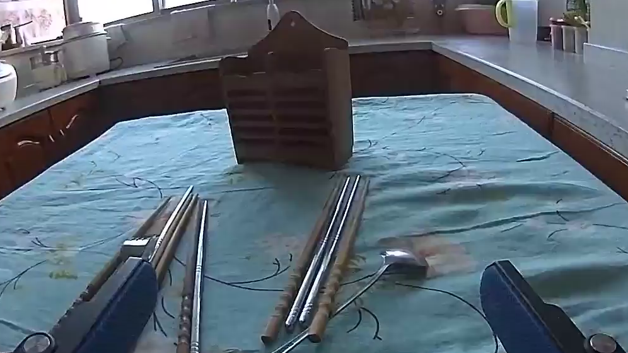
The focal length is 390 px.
Of the round grey metal spoon at (397, 261) and the wooden holder at (289, 93), the shallower in depth is the round grey metal spoon.
The real-world width of the wooden holder at (289, 93) is close to 15.7 centimeters.
The real-world distance between the wooden holder at (289, 93) and the round grey metal spoon at (397, 261) is approximately 24.1 centimeters.
